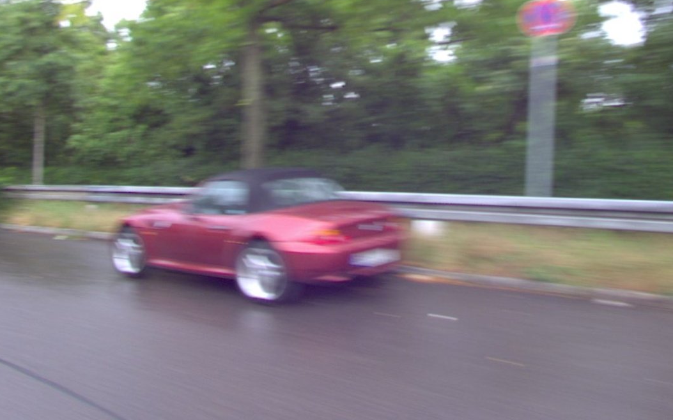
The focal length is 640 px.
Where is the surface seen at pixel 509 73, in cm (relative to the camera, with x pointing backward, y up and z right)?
(-1169, 250, 326)

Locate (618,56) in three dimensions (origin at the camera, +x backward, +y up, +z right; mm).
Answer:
(-10318, 2504, 4748)

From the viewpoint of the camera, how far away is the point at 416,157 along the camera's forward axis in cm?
1233

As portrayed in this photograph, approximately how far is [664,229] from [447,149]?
22.8 ft

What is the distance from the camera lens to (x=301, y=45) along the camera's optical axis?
16.3 m

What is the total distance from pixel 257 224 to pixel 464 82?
29.5 feet

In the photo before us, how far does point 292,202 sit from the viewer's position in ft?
23.3

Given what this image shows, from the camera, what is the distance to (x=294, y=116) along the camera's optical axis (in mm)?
15333

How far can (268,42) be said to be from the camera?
10.8 meters

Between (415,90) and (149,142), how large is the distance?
9.38 metres

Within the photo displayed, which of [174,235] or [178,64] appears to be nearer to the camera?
[174,235]

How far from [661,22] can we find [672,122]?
7.21 ft

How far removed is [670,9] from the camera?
11478 millimetres

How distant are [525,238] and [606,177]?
4.04 metres

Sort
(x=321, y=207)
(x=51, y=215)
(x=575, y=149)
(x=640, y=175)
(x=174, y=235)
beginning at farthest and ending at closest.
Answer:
(x=51, y=215), (x=575, y=149), (x=640, y=175), (x=174, y=235), (x=321, y=207)

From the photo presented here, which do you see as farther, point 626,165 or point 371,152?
point 371,152

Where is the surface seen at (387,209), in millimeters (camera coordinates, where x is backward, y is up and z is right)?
(-6740, 8, 551)

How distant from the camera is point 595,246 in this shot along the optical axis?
6352mm

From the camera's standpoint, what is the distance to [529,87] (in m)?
11.1

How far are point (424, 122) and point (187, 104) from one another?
8.13 meters

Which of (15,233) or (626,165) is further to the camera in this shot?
(15,233)

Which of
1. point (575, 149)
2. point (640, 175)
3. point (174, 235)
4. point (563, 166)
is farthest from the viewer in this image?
point (575, 149)

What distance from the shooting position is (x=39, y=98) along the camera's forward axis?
571 inches
